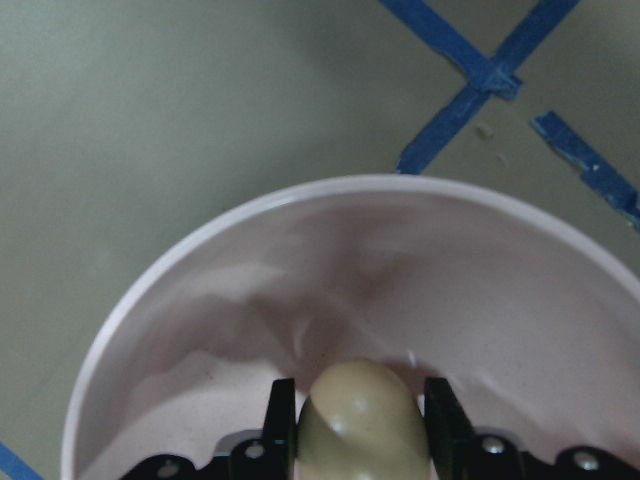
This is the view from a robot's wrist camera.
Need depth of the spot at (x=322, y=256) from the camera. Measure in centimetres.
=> Its depth is about 15.3 centimetres.
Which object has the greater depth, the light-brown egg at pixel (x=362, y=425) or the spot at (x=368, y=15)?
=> It would be the spot at (x=368, y=15).
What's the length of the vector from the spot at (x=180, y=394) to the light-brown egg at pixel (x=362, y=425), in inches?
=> 2.3 inches or so.
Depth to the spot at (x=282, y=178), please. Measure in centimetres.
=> Around 17.0 centimetres.
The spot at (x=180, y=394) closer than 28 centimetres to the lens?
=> yes
